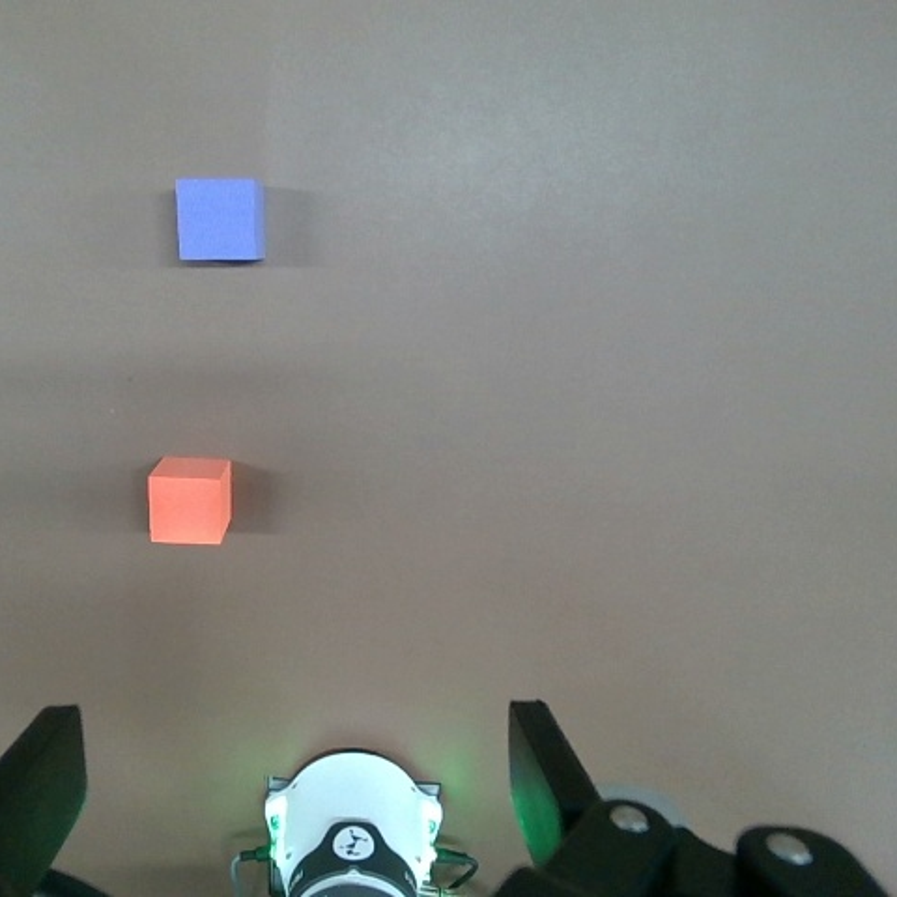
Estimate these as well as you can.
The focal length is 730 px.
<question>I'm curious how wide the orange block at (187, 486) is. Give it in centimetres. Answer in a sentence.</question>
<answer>The breadth of the orange block at (187, 486) is about 6.9 cm.</answer>
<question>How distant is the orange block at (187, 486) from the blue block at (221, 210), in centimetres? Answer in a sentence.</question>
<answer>The vector from the blue block at (221, 210) to the orange block at (187, 486) has a length of 22.9 cm.</answer>
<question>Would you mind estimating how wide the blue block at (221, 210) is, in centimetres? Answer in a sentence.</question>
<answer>To fit around the blue block at (221, 210), the fingers should spread 6.5 cm.</answer>
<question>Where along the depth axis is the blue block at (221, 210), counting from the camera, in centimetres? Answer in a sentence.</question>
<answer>Relative to the camera, the blue block at (221, 210) sits at a depth of 55.0 cm.</answer>
